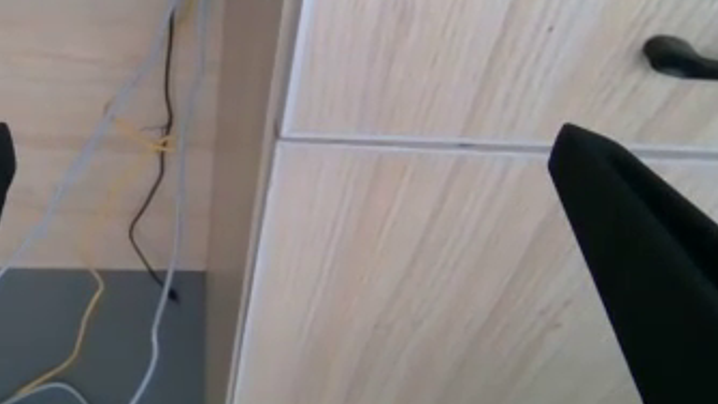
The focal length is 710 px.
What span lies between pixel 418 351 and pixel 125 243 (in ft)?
2.281

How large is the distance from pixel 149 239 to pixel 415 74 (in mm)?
865

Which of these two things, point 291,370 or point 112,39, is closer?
point 291,370

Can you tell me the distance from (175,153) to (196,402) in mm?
388

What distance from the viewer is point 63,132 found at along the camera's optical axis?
92.4 centimetres

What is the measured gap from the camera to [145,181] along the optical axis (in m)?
1.010

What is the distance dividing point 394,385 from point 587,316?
0.513ft

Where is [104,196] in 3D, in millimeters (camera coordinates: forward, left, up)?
(1025, 385, 4)

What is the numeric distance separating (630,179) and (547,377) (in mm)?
519

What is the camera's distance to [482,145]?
1.307ft

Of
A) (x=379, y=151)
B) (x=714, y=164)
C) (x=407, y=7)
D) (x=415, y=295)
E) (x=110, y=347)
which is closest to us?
(x=407, y=7)

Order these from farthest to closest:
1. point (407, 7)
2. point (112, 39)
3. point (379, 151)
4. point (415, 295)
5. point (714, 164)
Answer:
point (112, 39) > point (415, 295) > point (714, 164) > point (379, 151) > point (407, 7)

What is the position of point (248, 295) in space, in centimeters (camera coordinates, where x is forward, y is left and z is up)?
(47.8, 7.6, -6.5)

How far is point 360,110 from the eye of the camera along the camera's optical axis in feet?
1.186

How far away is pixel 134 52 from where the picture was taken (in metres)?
0.842

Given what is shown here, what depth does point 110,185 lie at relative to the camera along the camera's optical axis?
1011 millimetres

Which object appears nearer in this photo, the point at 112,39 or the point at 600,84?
the point at 600,84

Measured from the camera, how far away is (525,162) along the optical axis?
1.363 feet

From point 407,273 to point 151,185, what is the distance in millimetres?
634

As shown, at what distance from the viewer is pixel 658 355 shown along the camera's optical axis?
106 mm

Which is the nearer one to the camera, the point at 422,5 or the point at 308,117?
the point at 422,5

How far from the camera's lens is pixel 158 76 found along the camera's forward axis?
87.4 centimetres

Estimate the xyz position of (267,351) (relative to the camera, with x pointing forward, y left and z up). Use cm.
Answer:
(52.7, 6.9, -11.3)
